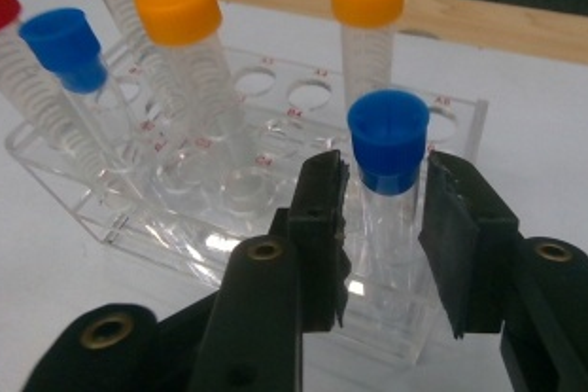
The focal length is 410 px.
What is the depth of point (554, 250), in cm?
7.0
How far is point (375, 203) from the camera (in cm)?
8.0
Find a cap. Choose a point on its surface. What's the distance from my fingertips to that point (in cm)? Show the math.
Where the fingertips would meet: at (376, 188), depth ≈ 11.2 cm
Cap: at (386, 116), depth ≈ 6.8 cm
Forward = object depth - fingertip depth = 6.8 - 11.2 = -4.4 cm
Right of the fingertips ≈ -0.2 cm
Down from the fingertips ≈ -1.4 cm
Straight-line distance = √(forward² + right² + down²) = √((-4.4)² + (-0.2)² + (-1.4)²) = 4.6 cm
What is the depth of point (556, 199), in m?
0.209
